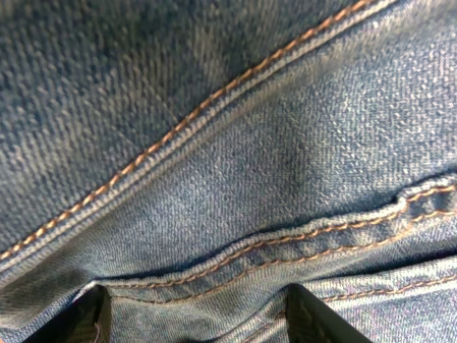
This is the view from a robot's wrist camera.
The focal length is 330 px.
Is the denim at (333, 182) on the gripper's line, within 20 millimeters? no
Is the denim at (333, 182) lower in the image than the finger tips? no
